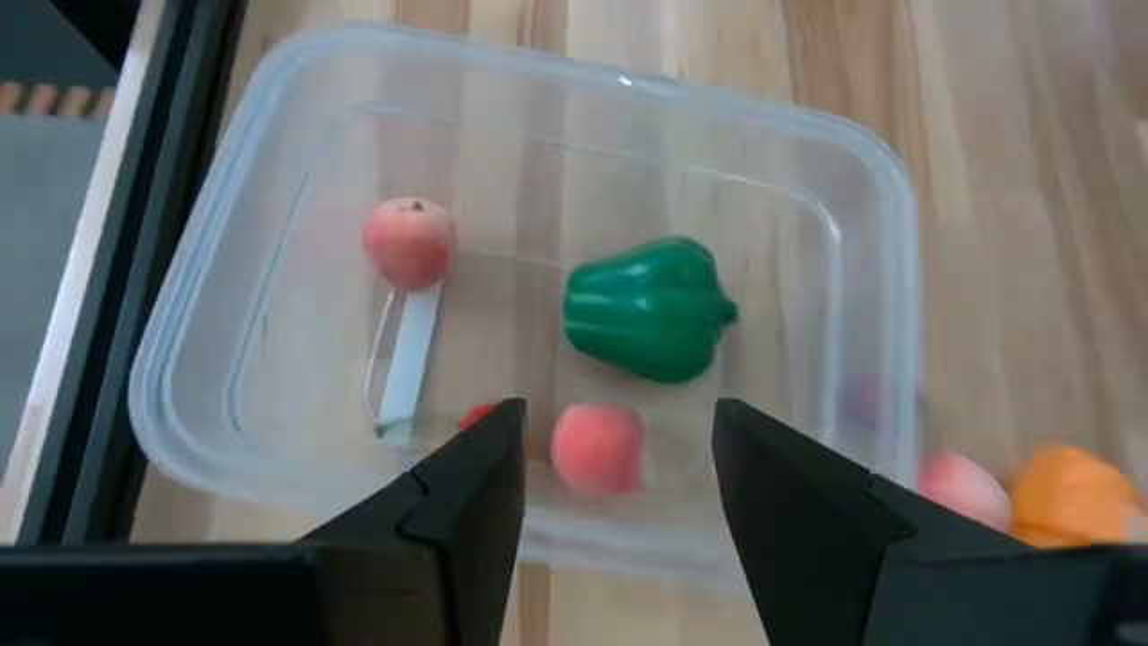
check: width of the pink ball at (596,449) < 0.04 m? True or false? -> True
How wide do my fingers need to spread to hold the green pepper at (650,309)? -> 0.053 m
